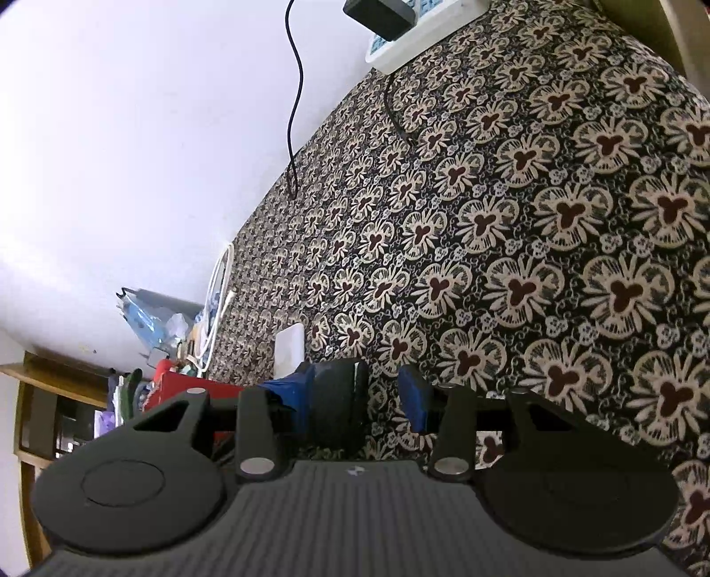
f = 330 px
How far from the white box near (289, 351) is the surface at (597, 284)? -> 26.5 cm
Can you see whether the surface at (548, 187) or the white box near (289, 351) is farther from the camera? -> the white box near (289, 351)
what is distance of the surface at (207, 152) to the camera -> 51.1 cm
What's the as-the-crow-flies distance from the surface at (460, 184) to the surface at (548, 187)? -> 6.8 cm
If I'm looking through this camera, how far away is the surface at (165, 62)? -> 34.3 cm
Camera distance of the surface at (460, 184)? -> 21.1 cm
Is distance camera to the surface at (420, 415) smaller than 4.2 cm? -> no
Give me the depth of the surface at (418, 15). -> 25.6 cm
